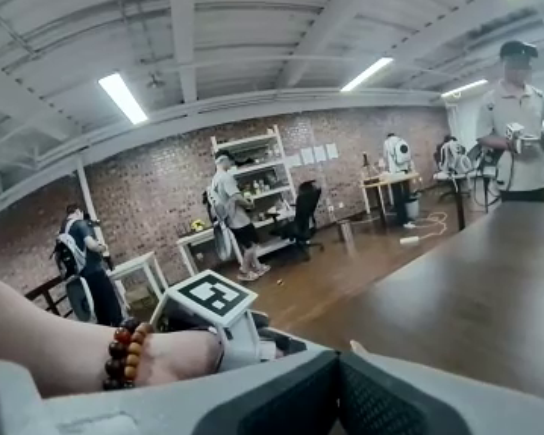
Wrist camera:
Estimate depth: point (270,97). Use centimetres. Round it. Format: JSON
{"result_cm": 374}

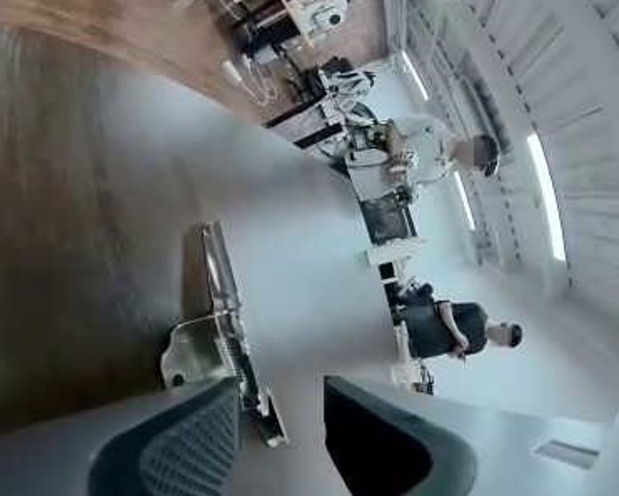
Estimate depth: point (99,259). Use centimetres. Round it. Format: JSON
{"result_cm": 10}

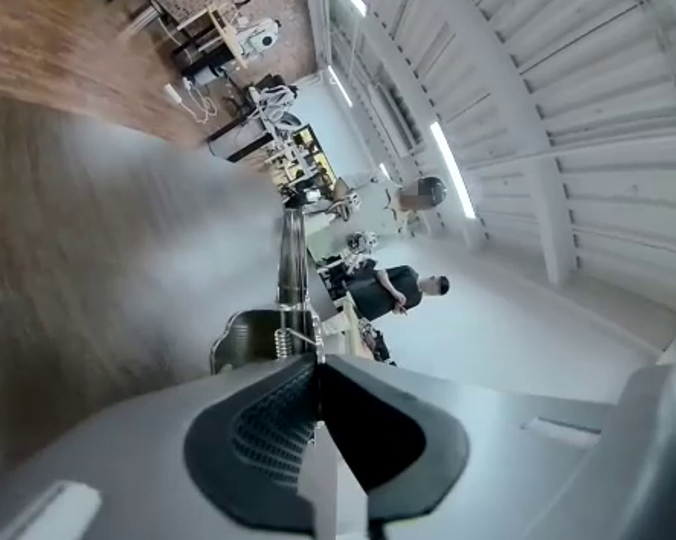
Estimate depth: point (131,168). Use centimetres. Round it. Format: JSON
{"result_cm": 25}

